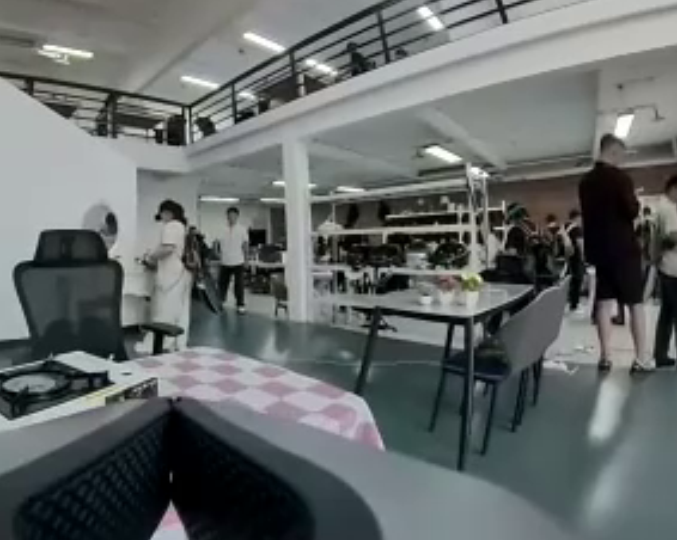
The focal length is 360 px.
Question: What is the depth value of the spot at [46, 39] (m)? A rough figure will do.
Answer: approximately 5.0m

Question: Which is the more faraway one, the spot at [412, 249] or the spot at [87, 280]?
Answer: the spot at [412, 249]

Question: How far does the spot at [87, 280] sit from the spot at [412, 249] (m)? A rough figure will do.
Answer: approximately 3.4m

Question: Camera-to-spot at [214, 17] range (m)? A rough figure will do.
Answer: approximately 5.3m

Question: Calculate the distance from the spot at [214, 17] to the spot at [446, 144]. [m] A rough figure will do.
Answer: approximately 4.4m

Question: Let me know the depth of the spot at [446, 144]. [m] A rough figure will do.
Answer: approximately 5.5m

